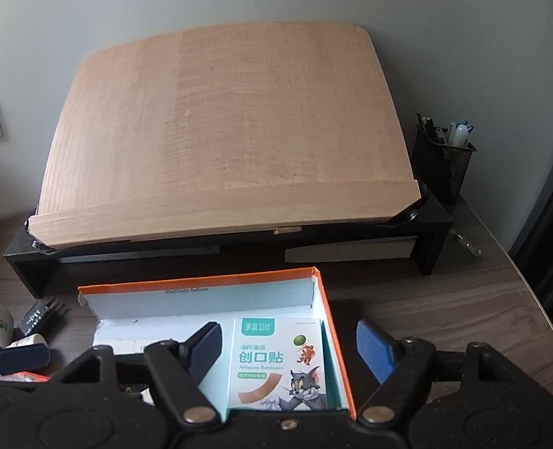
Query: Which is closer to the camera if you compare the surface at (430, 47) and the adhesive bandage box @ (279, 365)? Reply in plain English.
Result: Should be the adhesive bandage box @ (279, 365).
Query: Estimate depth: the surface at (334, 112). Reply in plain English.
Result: Close to 28.7 centimetres.
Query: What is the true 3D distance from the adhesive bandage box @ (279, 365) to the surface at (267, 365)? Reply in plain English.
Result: About 0.9 centimetres.
